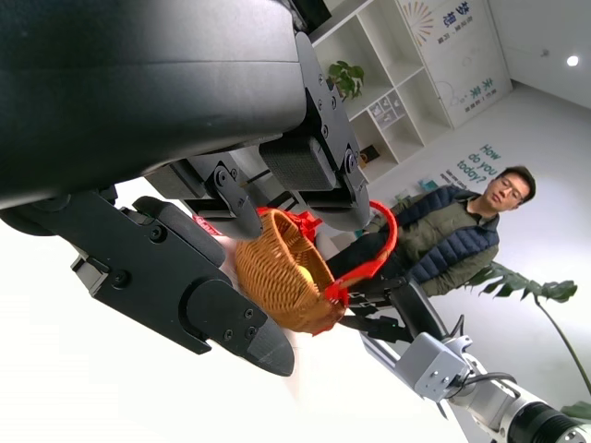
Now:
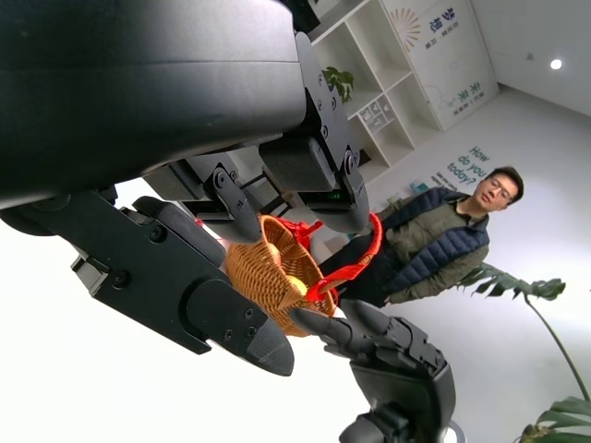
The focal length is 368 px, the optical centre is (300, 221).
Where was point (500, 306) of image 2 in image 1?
[508, 307]
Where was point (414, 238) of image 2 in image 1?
[423, 237]
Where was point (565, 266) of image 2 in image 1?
[573, 267]
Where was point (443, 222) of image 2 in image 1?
[453, 221]
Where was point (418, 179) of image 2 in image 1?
[427, 176]
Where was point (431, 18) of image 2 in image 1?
[445, 13]
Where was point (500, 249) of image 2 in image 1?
[509, 249]
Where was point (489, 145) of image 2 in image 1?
[501, 142]
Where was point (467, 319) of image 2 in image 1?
[474, 319]
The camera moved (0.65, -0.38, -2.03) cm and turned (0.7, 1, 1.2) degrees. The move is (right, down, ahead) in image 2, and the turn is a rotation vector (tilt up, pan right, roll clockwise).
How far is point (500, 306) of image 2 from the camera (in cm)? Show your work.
Match in image 1: (508, 307)
Lens distortion: small
Without the rotation = (508, 307) rotated by (-0.7, -1, -1.2) degrees = (502, 307)
Parallax in x = 502 - 500 = 2 px, too small to triangulate
Depth by eye ≈ 262.9 cm
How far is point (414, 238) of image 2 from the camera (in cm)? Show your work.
Match in image 1: (423, 237)
Lens distortion: small
Without the rotation = (423, 237) rotated by (-0.7, -1, -1.2) degrees = (416, 239)
Parallax in x = 416 - 414 = 2 px, too small to triangulate
Depth by eye ≈ 205.9 cm
